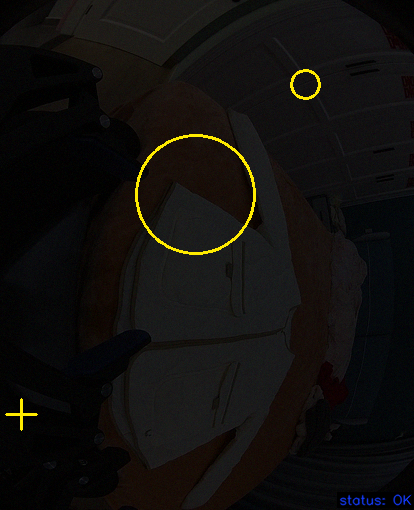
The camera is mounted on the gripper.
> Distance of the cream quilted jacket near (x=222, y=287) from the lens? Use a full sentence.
The cream quilted jacket near (x=222, y=287) lies at roughly 35.5 centimeters from the camera.
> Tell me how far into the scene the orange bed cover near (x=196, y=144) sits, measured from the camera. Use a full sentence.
Measured from the camera, the orange bed cover near (x=196, y=144) is 37.2 centimeters away.
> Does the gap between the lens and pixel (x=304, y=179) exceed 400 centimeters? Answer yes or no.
No.
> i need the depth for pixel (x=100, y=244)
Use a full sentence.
Pixel (x=100, y=244) sits 25.8 centimeters from the camera.
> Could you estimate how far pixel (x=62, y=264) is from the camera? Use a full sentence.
Judging by eye, pixel (x=62, y=264) is 23.0 centimeters from the camera.
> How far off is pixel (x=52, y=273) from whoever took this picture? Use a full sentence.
From where the picture was taken, pixel (x=52, y=273) is about 21.5 centimeters away.
